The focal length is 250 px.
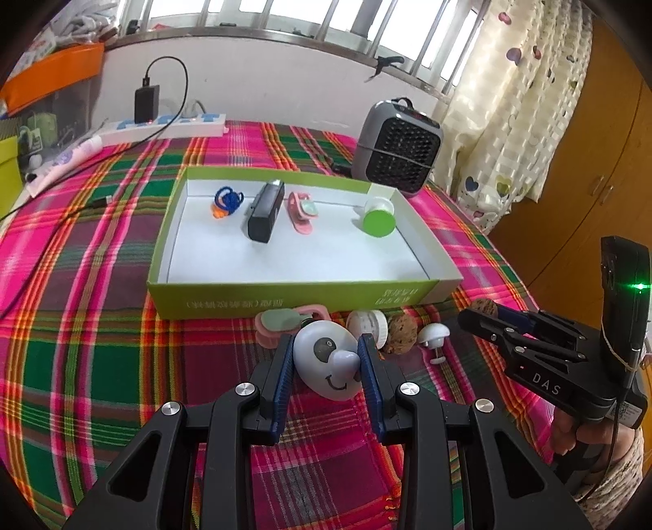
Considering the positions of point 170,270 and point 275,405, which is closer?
point 275,405

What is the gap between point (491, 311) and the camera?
17.0cm

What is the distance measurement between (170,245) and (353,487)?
0.200m

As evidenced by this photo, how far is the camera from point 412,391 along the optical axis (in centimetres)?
7.5

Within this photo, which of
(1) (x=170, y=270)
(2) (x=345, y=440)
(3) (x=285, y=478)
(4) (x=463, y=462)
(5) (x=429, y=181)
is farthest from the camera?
(5) (x=429, y=181)

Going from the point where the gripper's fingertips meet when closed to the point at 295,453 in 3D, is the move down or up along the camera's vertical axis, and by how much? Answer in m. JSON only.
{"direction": "down", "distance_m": 0.059}

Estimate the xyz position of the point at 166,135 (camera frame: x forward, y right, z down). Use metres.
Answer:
(0.299, -0.259, -0.229)

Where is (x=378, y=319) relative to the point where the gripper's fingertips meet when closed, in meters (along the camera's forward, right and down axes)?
(0.024, 0.033, -0.008)

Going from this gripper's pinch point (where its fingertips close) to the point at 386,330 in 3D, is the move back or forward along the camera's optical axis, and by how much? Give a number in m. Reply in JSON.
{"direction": "forward", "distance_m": 0.023}

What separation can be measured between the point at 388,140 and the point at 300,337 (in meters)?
0.278

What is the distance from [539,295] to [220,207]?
45.00 inches

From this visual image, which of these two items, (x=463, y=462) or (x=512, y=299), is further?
(x=512, y=299)

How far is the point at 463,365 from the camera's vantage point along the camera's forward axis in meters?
0.181

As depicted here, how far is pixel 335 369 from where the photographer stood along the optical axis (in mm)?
106

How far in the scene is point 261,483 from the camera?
0.305 feet

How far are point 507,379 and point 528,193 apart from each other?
95.6 cm

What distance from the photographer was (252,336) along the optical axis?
0.149 meters

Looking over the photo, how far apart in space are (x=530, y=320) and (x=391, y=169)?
24.9 cm

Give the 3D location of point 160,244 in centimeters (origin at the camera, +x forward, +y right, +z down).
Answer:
(13.4, -10.5, -2.1)

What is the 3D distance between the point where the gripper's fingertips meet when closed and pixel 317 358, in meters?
0.023

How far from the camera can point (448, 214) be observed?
388 mm

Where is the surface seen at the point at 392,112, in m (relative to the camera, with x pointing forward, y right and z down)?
(0.254, 0.082, -0.204)

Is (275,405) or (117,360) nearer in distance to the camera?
(275,405)

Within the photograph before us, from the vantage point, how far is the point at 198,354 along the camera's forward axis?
0.424 ft

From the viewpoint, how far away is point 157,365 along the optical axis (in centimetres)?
11.5

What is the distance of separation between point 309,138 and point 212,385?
0.460 metres

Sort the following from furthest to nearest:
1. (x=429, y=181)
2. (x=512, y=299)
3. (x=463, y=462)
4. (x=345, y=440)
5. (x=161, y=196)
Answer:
(x=429, y=181)
(x=512, y=299)
(x=161, y=196)
(x=345, y=440)
(x=463, y=462)
